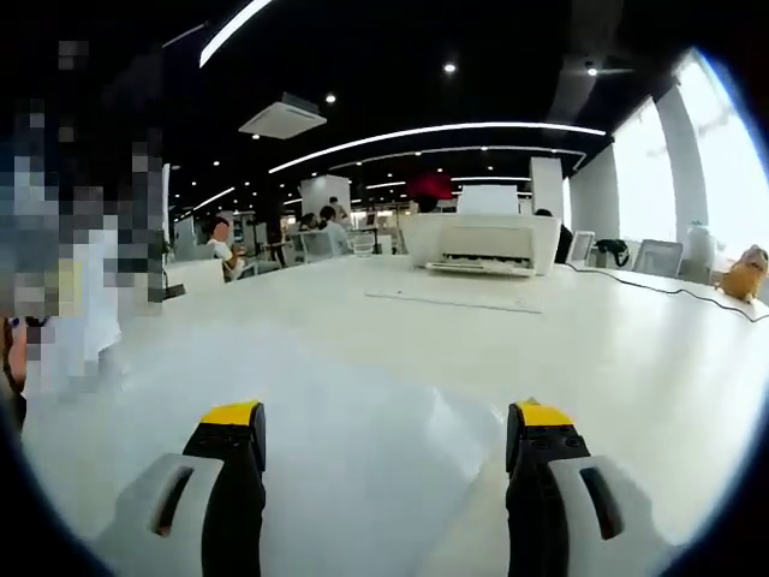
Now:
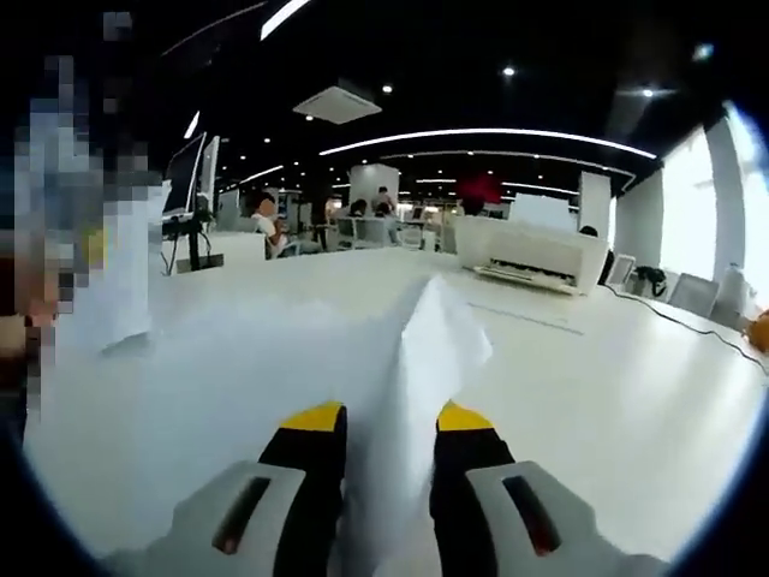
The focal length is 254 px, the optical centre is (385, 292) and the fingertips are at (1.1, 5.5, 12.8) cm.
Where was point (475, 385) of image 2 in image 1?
[428, 379]
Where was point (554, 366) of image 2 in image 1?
[513, 349]
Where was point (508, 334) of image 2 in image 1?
[466, 324]
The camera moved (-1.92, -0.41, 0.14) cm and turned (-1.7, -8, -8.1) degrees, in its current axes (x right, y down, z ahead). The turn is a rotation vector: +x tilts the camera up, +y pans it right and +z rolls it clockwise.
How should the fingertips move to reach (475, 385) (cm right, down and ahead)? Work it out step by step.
Same point in image 1: (428, 379)
Lens distortion: too large to triangulate
Estimated depth ≈ 17.4 cm
Right of the camera ≈ 6.8 cm
Down from the camera ≈ 7.0 cm
Offset = (right, down, depth) - fingertips = (6.8, 7.0, 17.4) - (1.1, 5.5, 12.8) = (5.7, 1.5, 4.6) cm
Is that point where the fingertips would close? no
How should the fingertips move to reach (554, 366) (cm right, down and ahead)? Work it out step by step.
Same point in image 1: (513, 349)
Lens distortion: too large to triangulate
Estimated depth ≈ 19.6 cm
Right of the camera ≈ 16.2 cm
Down from the camera ≈ 7.1 cm
Offset = (right, down, depth) - fingertips = (16.2, 7.1, 19.6) - (1.1, 5.5, 12.8) = (15.1, 1.6, 6.8) cm
Is that point where the fingertips would close? no
